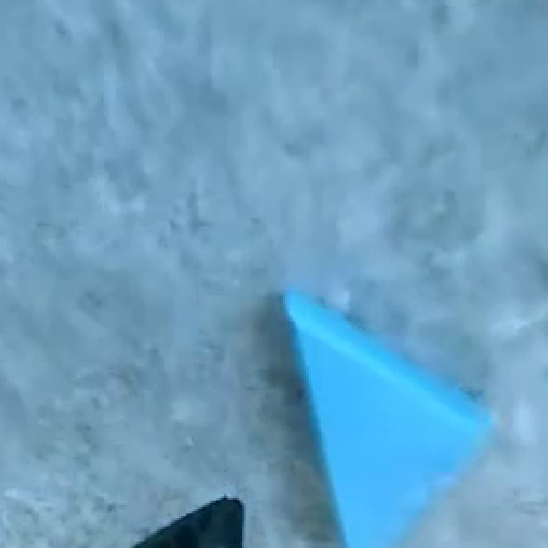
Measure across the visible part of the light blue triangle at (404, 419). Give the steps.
Actual size ≈ 2.4 cm
Opposite edges: (318, 440), (478, 402)
Size in pixels = sqrt((478 - 318)^2 + (440 - 402)^2) = 164 px
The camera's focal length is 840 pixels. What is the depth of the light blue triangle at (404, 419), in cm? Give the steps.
Distance from the camera = focal length * actual size / size in pixels = 840 * 2.4 / 164 = 12.3 cm
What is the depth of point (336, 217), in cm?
11.4
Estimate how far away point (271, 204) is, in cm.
11.3
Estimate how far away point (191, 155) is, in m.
0.11
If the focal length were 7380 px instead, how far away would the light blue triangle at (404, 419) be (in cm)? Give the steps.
Distance from the camera = focal length * actual size / size in pixels = 7380 * 2.4 / 164 = 108.0 cm
